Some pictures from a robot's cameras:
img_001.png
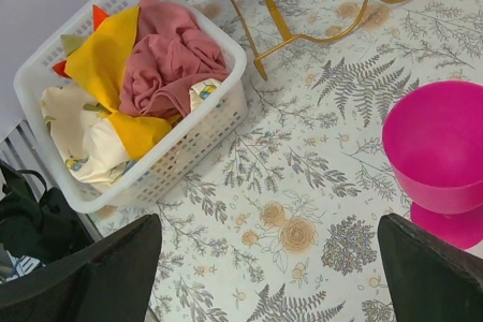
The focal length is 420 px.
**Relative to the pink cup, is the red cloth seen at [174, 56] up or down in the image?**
Up

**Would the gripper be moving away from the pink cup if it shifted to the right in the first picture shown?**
No

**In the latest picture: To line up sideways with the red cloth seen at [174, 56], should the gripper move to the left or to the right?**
Left

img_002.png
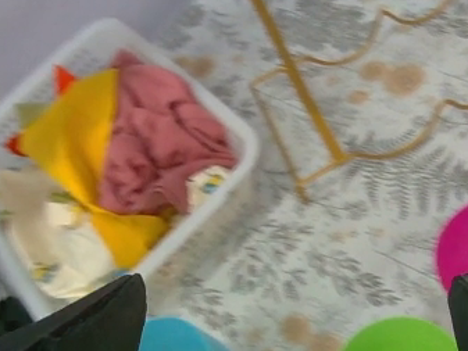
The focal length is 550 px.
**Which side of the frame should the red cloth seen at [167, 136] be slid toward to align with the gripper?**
Right

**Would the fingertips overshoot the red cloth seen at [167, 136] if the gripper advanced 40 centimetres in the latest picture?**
Yes

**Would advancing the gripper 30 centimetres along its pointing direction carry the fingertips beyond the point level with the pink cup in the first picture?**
Yes

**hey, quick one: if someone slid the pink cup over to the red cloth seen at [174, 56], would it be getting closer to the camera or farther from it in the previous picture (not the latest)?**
Farther

